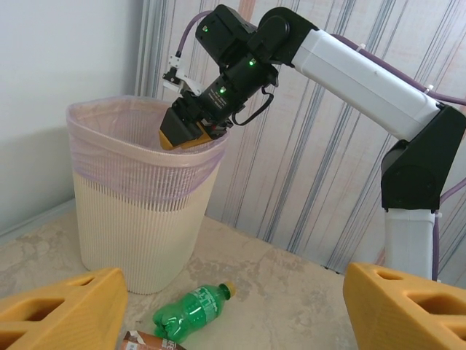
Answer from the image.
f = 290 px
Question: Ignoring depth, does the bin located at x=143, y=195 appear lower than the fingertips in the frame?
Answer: no

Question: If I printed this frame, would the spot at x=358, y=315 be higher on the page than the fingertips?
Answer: no

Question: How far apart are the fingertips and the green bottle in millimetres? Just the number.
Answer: 409

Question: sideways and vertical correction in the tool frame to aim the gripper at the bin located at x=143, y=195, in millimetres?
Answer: left 136, then down 149

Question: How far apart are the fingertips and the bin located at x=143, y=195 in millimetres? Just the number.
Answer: 367

